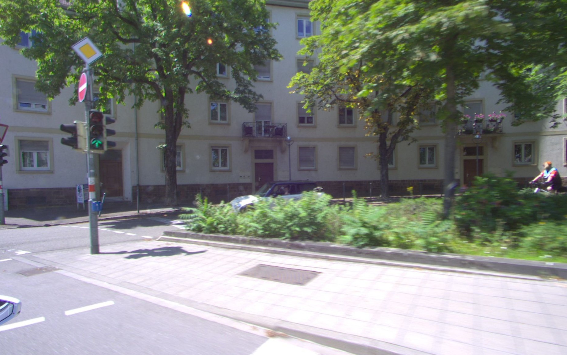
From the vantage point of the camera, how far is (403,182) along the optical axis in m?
22.2

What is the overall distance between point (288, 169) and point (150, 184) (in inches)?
358

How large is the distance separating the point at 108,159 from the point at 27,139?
3.76m

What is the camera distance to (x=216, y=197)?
20.2 m

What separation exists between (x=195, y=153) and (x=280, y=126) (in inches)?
234

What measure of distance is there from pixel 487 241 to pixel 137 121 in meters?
18.5

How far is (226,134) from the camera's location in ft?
67.2

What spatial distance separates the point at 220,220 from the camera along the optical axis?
292 inches

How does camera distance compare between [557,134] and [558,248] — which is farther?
[557,134]

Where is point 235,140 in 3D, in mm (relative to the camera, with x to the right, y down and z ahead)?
(-3245, -2413, 20672)

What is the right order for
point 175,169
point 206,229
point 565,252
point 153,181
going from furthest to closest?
point 153,181
point 175,169
point 206,229
point 565,252

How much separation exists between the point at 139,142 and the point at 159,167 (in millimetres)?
1810

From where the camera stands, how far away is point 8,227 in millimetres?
11347

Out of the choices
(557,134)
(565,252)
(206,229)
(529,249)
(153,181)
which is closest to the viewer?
(565,252)

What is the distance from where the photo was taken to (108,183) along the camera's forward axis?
1831 centimetres

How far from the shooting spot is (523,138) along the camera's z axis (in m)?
20.8

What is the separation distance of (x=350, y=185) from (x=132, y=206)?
14.4 meters

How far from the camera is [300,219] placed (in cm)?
620

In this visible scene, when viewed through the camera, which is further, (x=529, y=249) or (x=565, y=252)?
(x=529, y=249)

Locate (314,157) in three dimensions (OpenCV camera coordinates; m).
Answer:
(2.28, -1.39, 22.08)

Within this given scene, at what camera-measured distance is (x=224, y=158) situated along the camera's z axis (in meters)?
21.1

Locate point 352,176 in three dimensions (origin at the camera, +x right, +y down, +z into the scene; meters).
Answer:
(5.11, -0.10, 22.23)
